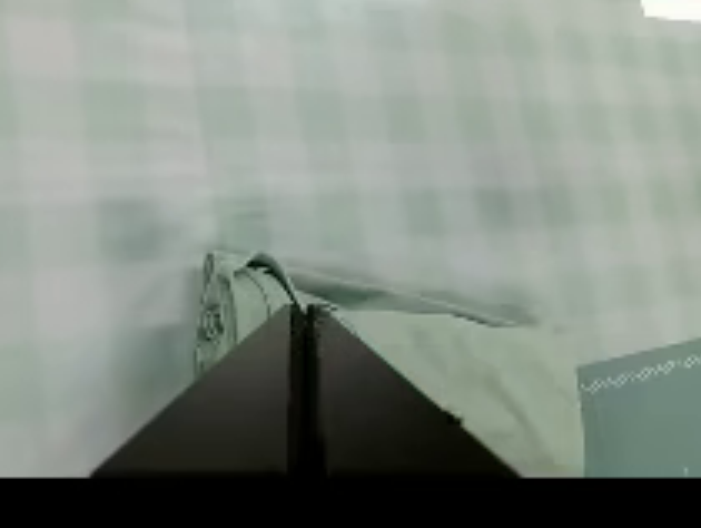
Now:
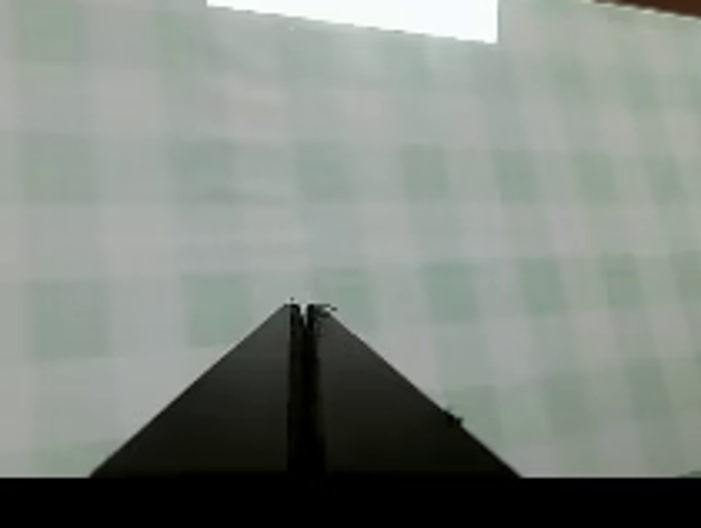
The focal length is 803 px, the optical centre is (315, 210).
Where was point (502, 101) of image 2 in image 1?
[404, 47]
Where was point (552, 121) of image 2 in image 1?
[451, 66]
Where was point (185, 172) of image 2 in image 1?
[104, 113]
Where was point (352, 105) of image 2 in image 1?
[261, 51]
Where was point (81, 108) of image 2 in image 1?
[3, 55]
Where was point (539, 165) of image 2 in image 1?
[438, 106]
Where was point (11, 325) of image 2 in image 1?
out of view
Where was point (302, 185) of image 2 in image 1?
[214, 125]
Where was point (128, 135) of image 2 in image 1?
[49, 80]
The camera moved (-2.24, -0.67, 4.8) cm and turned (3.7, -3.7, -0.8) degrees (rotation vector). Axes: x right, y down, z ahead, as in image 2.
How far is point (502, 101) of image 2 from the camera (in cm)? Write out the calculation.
Match in image 1: (404, 47)
Lens distortion: small
Corrected for the turn = (404, 47) rotated by (-3.7, 3.7, 0.8) degrees = (458, 101)
Parallax in x = 458 − 502 = -44 px
Pixels from centre = 458 − 315 = 143 px
Depth = (focal length × move right − pixels from centre × move ahead) / parallax = (803 × (-2.24) − 143 × 4.8) / (-44) = (-1798.72 − 686.4) / (-44) = -2485.12 / (-44) = 56.5 cm
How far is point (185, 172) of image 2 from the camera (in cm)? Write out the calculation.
Match in image 1: (104, 113)
Lens distortion: small
Corrected for the turn = (104, 113) rotated by (-3.7, 3.7, 0.8) degrees = (161, 164)
Parallax in x = 161 − 185 = -24 px
Pixels from centre = 161 − 315 = -154 px
Depth = (focal length × move right − pixels from centre × move ahead) / parallax = (803 × (-2.24) − (-154) × 4.8) / (-24) = (-1798.72 − (-739.2)) / (-24) = -1059.52 / (-24) = 44.1 cm
